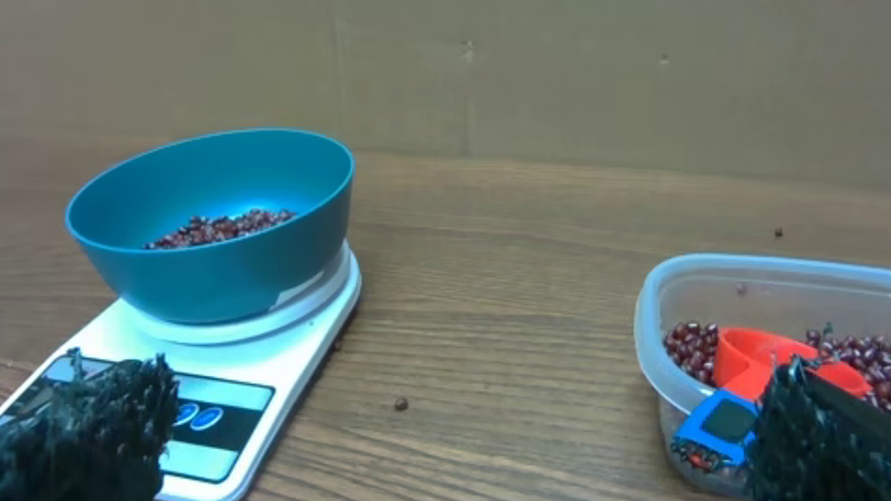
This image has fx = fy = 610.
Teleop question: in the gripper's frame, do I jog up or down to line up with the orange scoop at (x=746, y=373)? Down
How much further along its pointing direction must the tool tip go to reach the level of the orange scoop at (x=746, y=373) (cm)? ~12.9 centimeters
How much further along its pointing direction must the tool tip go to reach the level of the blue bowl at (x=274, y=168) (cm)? ~33.9 centimeters
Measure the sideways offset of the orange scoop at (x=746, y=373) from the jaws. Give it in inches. Right: 4.7 inches
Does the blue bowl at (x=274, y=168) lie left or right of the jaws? Left
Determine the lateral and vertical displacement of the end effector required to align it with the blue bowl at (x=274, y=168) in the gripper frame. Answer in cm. Left: 14.8 centimeters, down: 11.4 centimeters
